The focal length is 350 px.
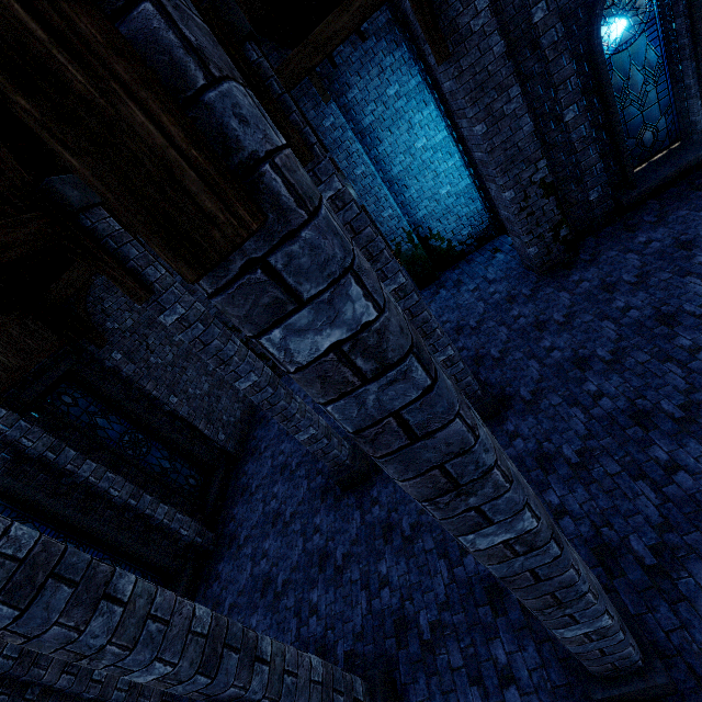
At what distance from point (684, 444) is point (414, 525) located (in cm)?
412

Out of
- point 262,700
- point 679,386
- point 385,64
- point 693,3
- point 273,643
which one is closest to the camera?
point 262,700

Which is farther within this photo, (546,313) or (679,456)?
(546,313)

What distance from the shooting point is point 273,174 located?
3.34 ft

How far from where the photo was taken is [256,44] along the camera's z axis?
4145mm

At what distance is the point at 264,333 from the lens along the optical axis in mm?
1270

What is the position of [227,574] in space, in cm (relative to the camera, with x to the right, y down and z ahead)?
(-289, 522, 821)

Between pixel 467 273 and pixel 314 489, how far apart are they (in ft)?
26.3

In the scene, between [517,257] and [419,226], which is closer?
[517,257]

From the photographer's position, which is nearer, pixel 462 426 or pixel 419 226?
pixel 462 426

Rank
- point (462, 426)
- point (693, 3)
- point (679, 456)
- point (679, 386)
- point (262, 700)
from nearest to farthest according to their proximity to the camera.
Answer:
point (462, 426) < point (262, 700) < point (679, 456) < point (679, 386) < point (693, 3)

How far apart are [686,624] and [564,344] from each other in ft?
15.1

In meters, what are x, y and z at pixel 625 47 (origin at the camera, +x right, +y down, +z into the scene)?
(5.74, -6.34, 7.33)

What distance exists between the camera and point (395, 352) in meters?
1.34

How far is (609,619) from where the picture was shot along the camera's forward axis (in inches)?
105

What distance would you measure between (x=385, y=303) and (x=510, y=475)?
3.90 feet

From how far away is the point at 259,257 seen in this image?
1116 millimetres

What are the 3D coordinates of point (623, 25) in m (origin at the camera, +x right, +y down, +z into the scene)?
(5.55, -6.62, 7.15)

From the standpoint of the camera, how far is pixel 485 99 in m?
6.95

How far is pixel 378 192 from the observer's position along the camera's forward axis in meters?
10.7

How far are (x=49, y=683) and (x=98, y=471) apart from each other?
138 inches

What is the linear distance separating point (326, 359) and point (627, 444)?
574 centimetres

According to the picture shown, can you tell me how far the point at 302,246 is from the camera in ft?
3.64
